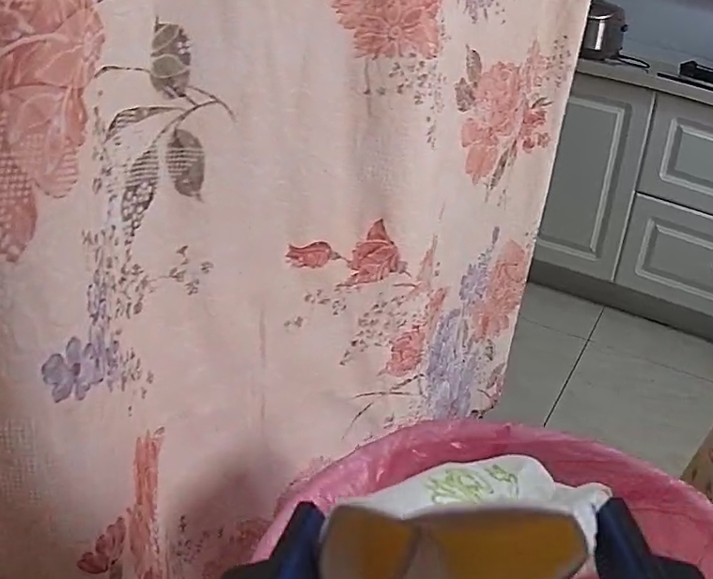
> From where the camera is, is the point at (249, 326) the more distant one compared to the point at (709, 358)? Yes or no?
no
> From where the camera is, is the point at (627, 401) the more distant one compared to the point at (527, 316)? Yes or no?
no
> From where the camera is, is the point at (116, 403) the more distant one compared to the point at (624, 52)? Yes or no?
no
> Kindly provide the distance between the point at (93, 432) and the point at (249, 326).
Roughly 0.13 m in a straight line.
